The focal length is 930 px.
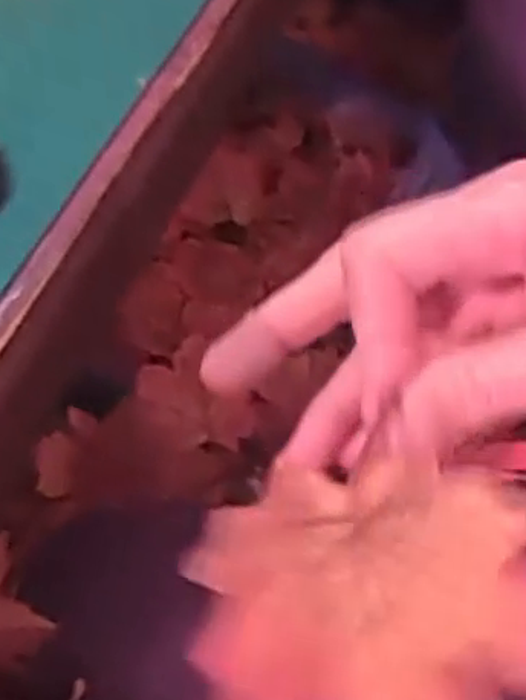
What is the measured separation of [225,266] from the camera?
0.85 metres

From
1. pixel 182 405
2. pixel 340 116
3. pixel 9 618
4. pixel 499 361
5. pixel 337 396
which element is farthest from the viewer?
pixel 340 116

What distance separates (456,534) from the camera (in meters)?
0.24

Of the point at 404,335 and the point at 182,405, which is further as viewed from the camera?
the point at 182,405

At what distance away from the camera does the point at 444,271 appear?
0.762ft

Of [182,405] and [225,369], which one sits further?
[182,405]

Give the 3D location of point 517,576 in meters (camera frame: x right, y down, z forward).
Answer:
(0.064, 0.057, 0.230)

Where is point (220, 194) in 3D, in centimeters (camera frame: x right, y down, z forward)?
(-3.7, -13.9, 84.4)

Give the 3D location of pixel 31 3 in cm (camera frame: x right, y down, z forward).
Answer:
(-8.3, -12.5, 34.4)

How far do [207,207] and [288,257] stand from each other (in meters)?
0.09

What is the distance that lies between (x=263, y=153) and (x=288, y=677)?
2.219 feet

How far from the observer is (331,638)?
0.23 meters

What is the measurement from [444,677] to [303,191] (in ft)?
2.22

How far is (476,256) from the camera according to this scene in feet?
0.75

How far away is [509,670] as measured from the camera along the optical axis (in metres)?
0.22

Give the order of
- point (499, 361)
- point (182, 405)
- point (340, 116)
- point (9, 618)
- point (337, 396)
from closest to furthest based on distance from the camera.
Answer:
1. point (499, 361)
2. point (337, 396)
3. point (9, 618)
4. point (182, 405)
5. point (340, 116)

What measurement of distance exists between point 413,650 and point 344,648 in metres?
0.02

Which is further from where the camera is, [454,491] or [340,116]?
[340,116]

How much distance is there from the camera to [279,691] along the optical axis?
8.50 inches

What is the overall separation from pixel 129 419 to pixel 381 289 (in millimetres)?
405

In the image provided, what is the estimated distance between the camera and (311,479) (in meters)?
0.23

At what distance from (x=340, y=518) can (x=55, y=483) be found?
43.5 cm

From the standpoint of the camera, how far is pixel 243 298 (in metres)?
0.84
